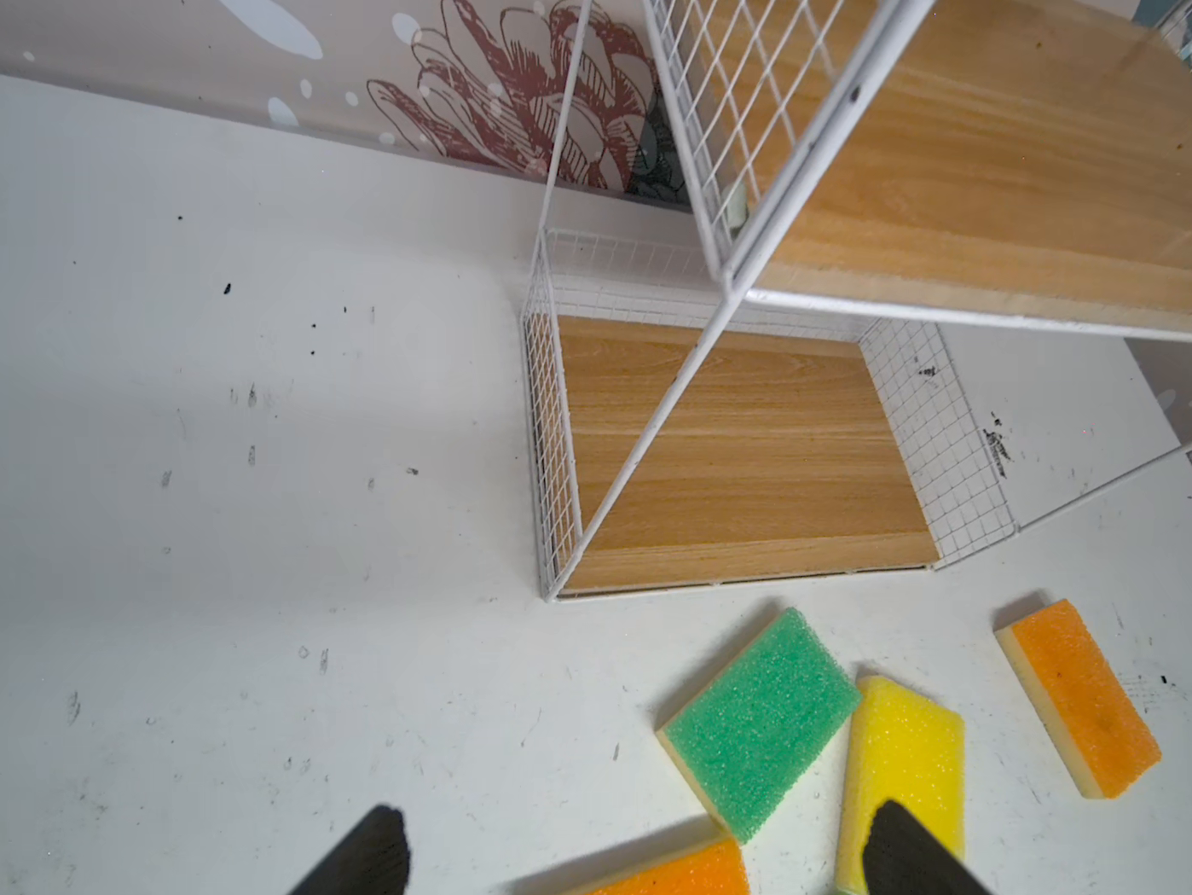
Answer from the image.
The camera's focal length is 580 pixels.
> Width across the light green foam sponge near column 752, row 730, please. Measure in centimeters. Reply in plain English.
Side to side, the width of the light green foam sponge near column 752, row 730 is about 7 cm.
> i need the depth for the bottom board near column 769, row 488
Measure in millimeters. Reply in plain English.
The bottom board near column 769, row 488 sits 408 mm from the camera.
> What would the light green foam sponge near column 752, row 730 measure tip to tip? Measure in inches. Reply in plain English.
The object referred to as the light green foam sponge near column 752, row 730 is roughly 5 in long.
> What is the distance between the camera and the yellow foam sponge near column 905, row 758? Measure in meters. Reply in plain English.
Relative to the camera, the yellow foam sponge near column 905, row 758 sits at a depth of 0.35 m.
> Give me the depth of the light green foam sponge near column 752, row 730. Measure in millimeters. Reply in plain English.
The light green foam sponge near column 752, row 730 sits 327 mm from the camera.
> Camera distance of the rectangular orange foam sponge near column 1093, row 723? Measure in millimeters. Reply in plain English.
In this image, the depth of the rectangular orange foam sponge near column 1093, row 723 is roughly 407 mm.
